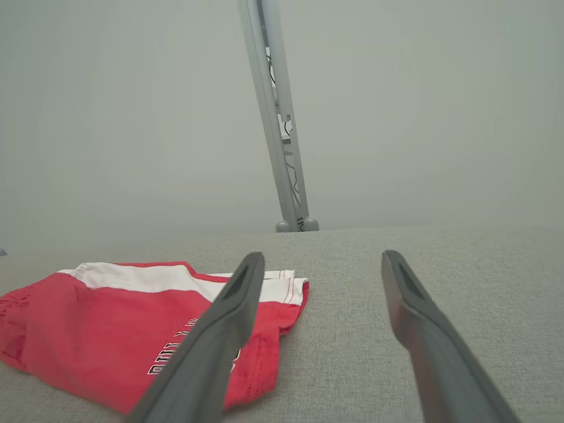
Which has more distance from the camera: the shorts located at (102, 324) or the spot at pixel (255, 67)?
Out of the spot at pixel (255, 67) and the shorts located at (102, 324), the one further from the camera is the spot at pixel (255, 67).
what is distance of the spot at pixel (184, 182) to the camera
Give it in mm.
The distance from the camera to the spot at pixel (184, 182) is 791 millimetres.
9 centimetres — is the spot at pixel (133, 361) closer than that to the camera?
no
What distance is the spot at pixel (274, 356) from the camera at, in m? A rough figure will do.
The spot at pixel (274, 356) appears at a camera distance of 0.20 metres.
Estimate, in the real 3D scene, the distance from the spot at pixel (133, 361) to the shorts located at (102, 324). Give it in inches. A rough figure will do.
The spot at pixel (133, 361) and the shorts located at (102, 324) are 3 inches apart.
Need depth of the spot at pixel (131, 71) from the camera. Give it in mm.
The estimated depth of the spot at pixel (131, 71) from the camera is 699 millimetres.
